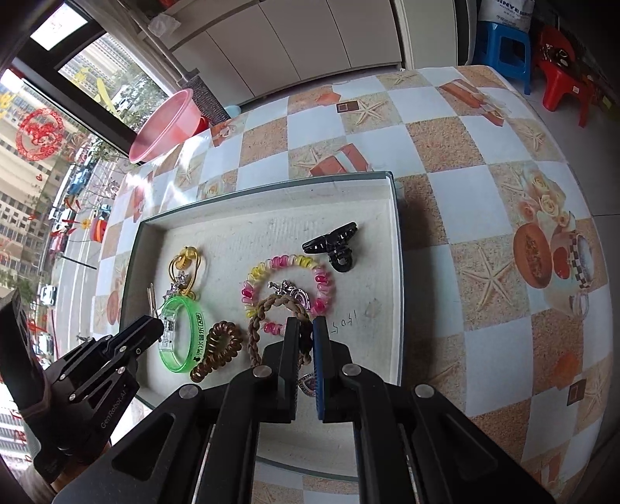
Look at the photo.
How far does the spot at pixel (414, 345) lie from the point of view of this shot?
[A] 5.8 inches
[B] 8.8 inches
A
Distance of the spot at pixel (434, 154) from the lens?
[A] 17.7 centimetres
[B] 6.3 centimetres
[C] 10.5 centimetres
A
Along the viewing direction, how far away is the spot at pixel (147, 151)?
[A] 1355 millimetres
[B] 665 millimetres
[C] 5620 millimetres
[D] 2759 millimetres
B
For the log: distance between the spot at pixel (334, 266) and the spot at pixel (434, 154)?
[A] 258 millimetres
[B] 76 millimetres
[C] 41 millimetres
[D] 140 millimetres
D
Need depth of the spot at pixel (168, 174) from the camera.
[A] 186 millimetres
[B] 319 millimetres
B
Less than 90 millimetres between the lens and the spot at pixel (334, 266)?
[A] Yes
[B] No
B
